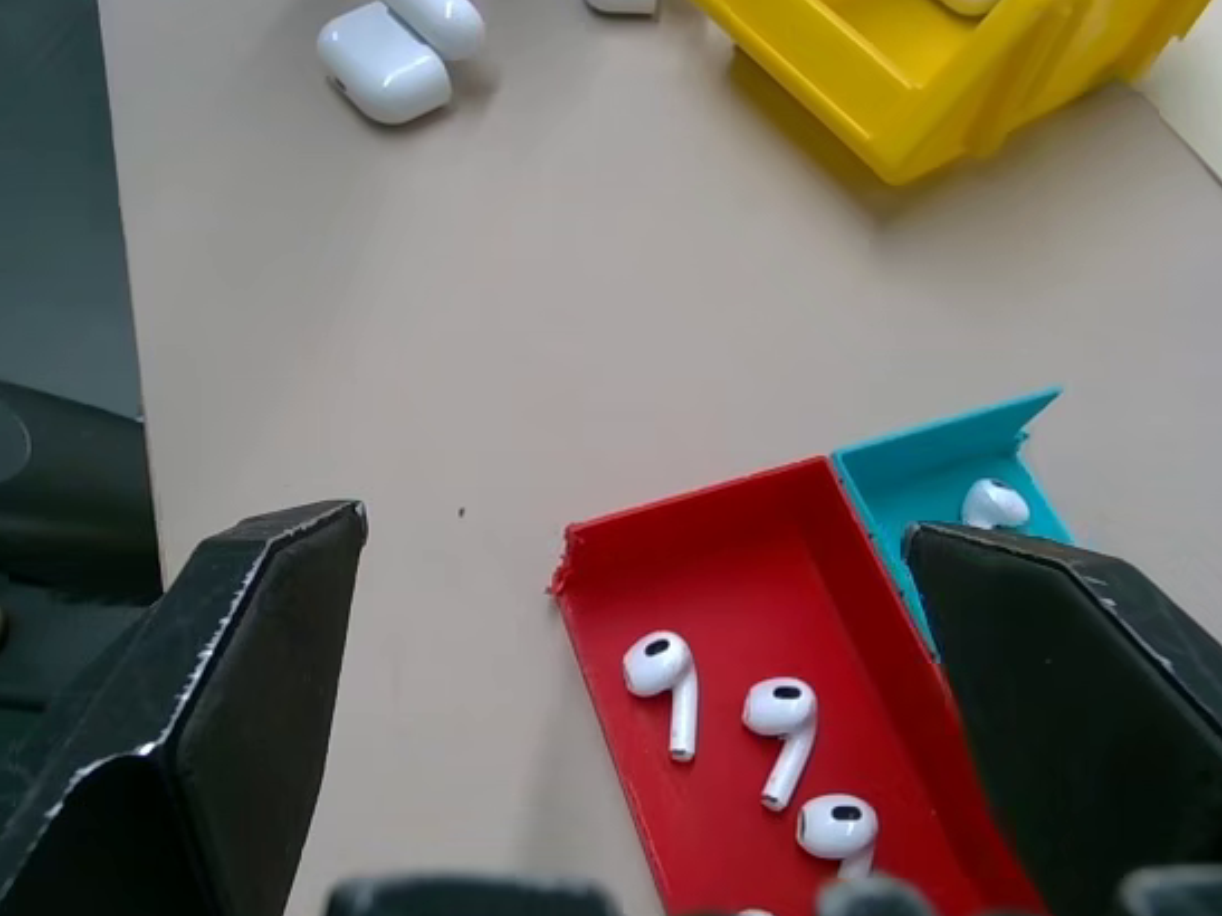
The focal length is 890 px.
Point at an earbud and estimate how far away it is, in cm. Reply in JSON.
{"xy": [838, 825], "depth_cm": 19.7}
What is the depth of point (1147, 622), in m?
0.069
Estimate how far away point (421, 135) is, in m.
0.311
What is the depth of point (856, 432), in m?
0.258
